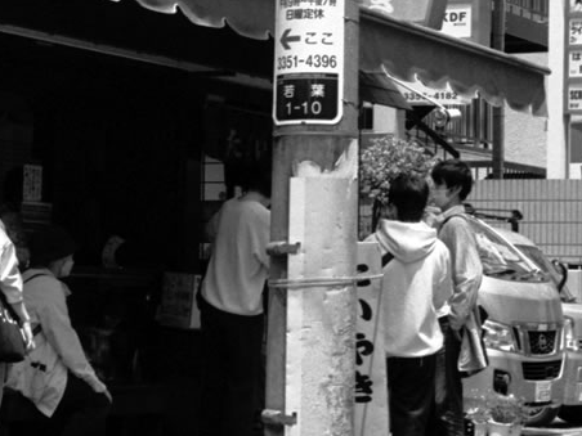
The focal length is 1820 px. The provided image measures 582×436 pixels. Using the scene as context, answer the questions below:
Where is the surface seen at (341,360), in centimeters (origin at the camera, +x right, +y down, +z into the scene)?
(24, 69, 889)

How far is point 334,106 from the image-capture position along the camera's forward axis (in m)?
8.84

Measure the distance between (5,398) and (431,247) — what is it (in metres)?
2.70

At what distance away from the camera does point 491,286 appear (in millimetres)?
17343

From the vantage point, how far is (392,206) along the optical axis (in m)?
11.3

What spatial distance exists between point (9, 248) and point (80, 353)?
1115 mm

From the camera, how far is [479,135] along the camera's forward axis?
2838 centimetres

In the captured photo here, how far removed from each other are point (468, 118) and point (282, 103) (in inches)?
762

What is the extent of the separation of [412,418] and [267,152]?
4.14 metres

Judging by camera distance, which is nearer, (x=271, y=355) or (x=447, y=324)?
(x=271, y=355)

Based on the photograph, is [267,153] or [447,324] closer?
[447,324]

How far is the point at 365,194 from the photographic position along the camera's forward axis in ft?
64.3

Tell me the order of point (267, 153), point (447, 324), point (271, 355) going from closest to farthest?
point (271, 355) < point (447, 324) < point (267, 153)

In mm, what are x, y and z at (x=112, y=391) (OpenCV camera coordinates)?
(-1190, 1158, 12146)

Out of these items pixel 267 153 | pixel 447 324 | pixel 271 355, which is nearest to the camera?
pixel 271 355

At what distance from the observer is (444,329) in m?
11.5

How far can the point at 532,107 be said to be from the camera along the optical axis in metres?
13.9

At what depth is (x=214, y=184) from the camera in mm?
14130

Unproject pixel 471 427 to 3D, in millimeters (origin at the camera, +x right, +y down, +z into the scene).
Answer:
(1525, 1770, 15589)

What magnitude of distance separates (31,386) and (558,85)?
16.8 m

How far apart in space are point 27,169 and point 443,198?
9.50 ft

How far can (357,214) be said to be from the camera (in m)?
9.02
